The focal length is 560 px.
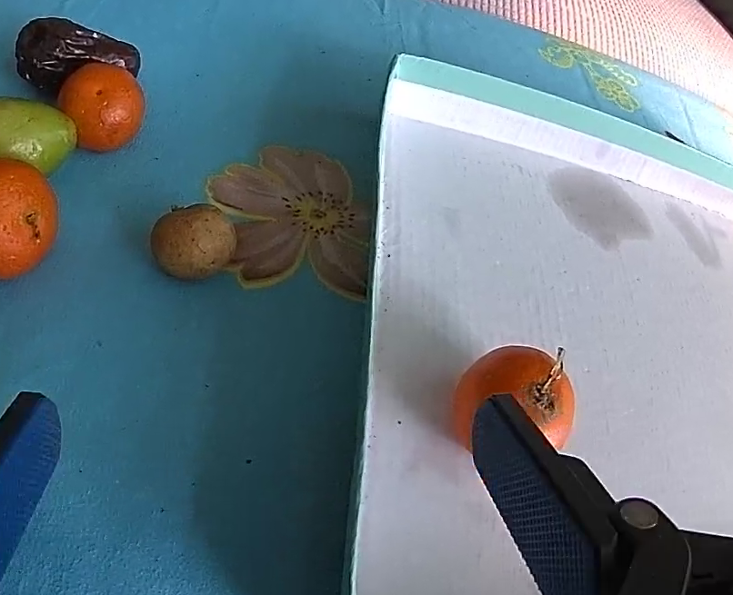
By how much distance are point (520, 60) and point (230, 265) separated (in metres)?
0.23

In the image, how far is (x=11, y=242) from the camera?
0.14 meters

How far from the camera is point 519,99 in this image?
239 mm

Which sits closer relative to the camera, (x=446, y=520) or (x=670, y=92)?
(x=446, y=520)

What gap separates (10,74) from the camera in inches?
8.06

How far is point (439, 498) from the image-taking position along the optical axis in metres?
0.16

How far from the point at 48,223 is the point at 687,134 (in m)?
0.38

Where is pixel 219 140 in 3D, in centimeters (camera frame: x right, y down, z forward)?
(-5.9, -6.4, 21.6)

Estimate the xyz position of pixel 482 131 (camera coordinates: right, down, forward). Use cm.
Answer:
(5.7, -7.7, 25.2)

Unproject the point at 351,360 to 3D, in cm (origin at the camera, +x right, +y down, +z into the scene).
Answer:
(-0.4, 2.0, 17.6)

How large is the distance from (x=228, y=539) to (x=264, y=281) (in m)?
0.09

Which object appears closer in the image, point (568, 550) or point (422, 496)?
point (568, 550)

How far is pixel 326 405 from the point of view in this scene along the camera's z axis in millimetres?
164

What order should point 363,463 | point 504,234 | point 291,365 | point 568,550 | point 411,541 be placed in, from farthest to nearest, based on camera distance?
point 504,234
point 291,365
point 411,541
point 363,463
point 568,550

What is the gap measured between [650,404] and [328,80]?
204 mm

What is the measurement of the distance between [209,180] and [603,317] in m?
0.17

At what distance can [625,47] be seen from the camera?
16.34 inches

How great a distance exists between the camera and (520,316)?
0.20 meters

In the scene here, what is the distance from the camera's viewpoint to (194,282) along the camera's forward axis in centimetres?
17.6

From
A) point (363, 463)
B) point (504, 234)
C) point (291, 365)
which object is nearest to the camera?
point (363, 463)

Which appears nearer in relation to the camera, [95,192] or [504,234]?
[95,192]

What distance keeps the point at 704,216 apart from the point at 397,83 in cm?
19.4

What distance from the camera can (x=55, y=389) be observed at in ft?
0.46
